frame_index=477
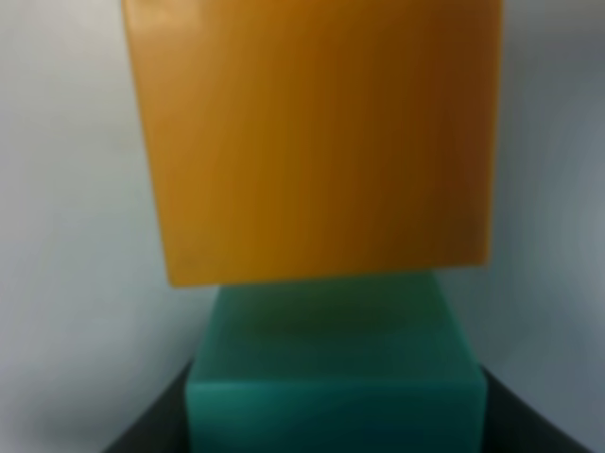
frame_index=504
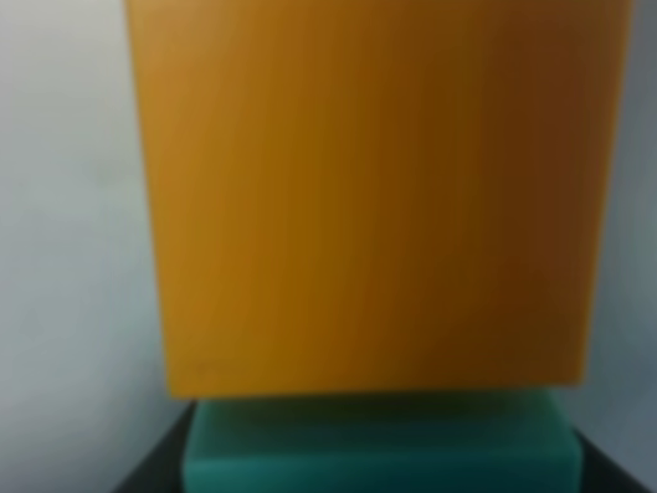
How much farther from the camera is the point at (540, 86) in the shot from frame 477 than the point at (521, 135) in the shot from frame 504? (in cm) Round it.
4

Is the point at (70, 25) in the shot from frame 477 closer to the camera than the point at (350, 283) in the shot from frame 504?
no

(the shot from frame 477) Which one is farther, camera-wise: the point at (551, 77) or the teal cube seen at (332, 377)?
point at (551, 77)

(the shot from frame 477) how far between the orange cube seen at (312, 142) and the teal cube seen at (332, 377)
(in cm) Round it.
4

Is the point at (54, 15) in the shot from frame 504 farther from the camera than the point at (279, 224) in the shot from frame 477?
yes

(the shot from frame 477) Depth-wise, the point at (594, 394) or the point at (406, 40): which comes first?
point at (406, 40)

